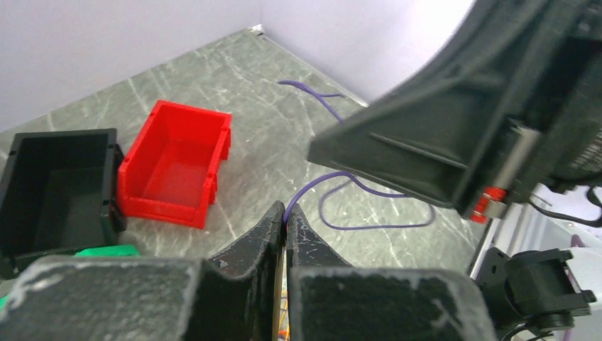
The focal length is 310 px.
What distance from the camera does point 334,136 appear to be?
16.0cm

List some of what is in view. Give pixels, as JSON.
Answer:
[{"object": "thin purple cable", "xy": [340, 172]}]

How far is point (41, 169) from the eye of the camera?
17.20 inches

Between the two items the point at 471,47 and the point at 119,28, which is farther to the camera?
the point at 119,28

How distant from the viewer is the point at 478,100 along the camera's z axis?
139mm

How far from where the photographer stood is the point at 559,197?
60.0 cm

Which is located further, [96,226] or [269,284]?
[96,226]

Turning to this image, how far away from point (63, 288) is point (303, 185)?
1.664ft

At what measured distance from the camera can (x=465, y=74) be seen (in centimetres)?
13.1

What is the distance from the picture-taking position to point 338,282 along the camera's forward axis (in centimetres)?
3.3

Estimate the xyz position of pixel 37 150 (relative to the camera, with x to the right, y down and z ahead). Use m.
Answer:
(-0.365, -0.031, 0.421)

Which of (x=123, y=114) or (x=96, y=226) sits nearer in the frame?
(x=96, y=226)

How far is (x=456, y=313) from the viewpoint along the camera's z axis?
0.102 feet

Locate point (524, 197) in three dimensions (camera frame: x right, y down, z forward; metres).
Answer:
(0.101, 0.011, 0.136)

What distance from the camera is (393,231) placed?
0.518 meters

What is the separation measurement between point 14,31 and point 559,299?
782 mm

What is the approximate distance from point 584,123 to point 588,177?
44 mm

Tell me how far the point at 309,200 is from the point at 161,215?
0.231m
